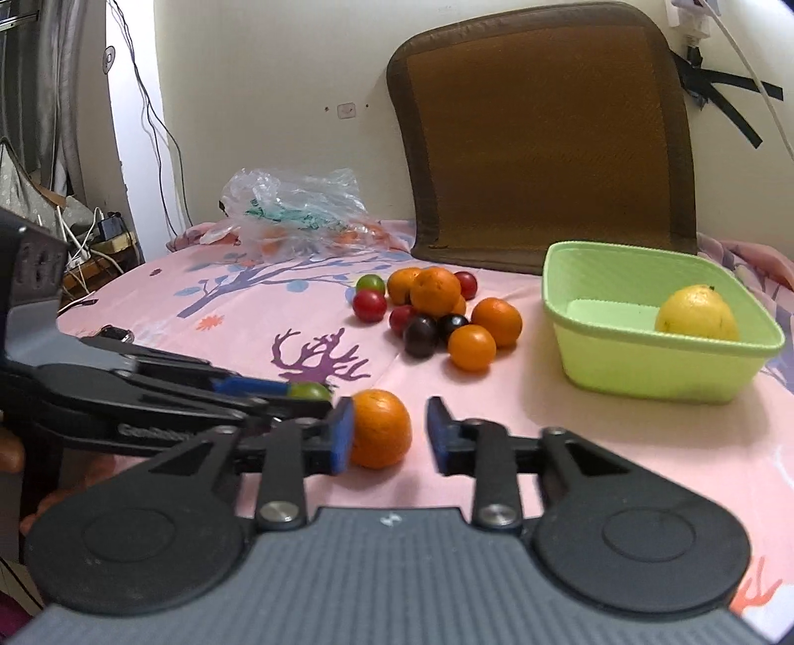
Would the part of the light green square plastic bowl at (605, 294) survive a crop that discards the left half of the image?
yes
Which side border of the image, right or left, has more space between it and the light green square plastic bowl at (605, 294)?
left
